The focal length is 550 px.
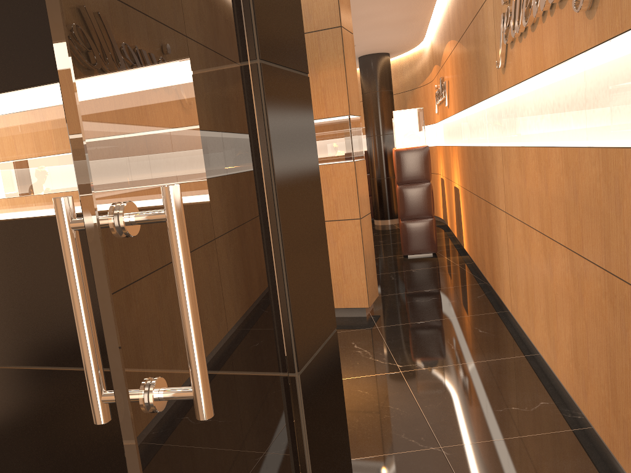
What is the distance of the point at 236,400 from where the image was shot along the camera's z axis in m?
1.09

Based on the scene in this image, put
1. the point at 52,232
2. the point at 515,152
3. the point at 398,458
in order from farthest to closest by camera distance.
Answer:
the point at 515,152 → the point at 398,458 → the point at 52,232

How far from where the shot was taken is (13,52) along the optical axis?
168cm

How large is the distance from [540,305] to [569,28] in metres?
1.71

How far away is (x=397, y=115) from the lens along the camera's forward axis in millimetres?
7275

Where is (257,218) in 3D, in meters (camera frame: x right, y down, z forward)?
(-0.15, -0.04, 1.38)

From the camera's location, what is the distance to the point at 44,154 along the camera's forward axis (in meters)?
1.72

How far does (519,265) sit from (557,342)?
93 centimetres

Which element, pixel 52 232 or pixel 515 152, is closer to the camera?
pixel 52 232

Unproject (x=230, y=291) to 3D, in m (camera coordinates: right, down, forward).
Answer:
(-0.17, 0.11, 1.11)

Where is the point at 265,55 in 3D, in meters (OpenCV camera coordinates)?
(-0.14, -0.49, 1.48)

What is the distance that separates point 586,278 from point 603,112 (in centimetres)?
79

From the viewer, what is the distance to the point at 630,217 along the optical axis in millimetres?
2007

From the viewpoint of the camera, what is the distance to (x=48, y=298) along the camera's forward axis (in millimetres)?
1813

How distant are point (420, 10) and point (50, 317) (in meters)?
6.94

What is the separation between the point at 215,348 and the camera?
1.00 meters

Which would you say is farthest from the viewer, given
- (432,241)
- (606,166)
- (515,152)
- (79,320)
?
(432,241)

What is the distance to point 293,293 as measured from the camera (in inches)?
61.7

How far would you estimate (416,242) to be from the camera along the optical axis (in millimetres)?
7474

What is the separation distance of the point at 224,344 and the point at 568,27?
228 centimetres

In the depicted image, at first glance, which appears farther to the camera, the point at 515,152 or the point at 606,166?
the point at 515,152

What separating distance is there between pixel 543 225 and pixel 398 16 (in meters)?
5.36

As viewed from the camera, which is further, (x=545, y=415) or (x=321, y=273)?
(x=545, y=415)
